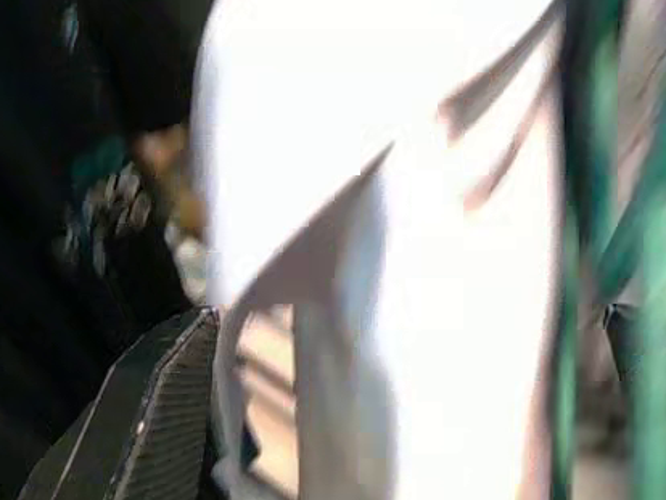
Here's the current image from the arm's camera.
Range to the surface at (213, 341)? 10.6 cm
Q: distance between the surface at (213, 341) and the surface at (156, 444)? 2.7 cm
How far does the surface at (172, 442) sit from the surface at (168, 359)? 1.2 cm
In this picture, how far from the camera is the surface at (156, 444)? 8.1 cm
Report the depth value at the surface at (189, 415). 9.3 cm
